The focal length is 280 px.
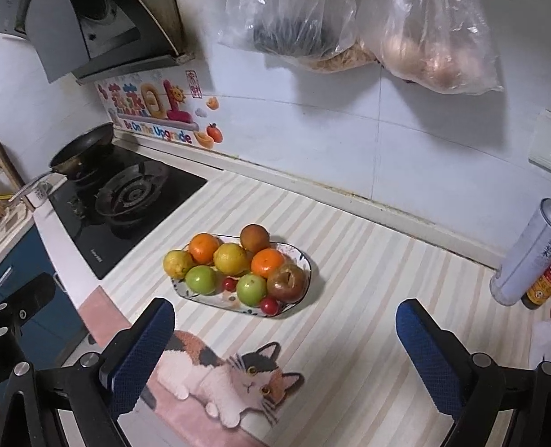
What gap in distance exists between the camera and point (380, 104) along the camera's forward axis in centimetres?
40.4

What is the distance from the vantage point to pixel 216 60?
53.2 centimetres

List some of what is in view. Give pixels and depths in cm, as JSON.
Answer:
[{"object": "hanging bags", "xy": [407, 24], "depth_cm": 21.0}]

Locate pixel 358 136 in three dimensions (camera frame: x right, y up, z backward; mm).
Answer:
(151, 160, -477)

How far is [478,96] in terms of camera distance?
0.943 ft

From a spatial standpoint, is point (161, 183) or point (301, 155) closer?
point (301, 155)

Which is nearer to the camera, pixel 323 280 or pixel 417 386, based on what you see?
pixel 417 386

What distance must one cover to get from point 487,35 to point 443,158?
0.821 feet

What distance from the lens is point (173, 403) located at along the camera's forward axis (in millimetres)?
367

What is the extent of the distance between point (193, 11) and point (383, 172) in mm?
535

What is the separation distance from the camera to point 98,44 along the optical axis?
0.59 meters

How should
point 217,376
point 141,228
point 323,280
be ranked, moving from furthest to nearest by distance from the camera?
point 141,228 > point 323,280 > point 217,376

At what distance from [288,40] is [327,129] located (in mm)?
228

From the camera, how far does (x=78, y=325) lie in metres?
1.21

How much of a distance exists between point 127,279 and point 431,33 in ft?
2.29

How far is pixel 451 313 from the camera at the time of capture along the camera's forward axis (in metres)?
0.41

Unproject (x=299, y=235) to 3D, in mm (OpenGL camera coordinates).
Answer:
(50, -25, -584)

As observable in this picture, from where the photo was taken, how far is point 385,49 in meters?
0.25
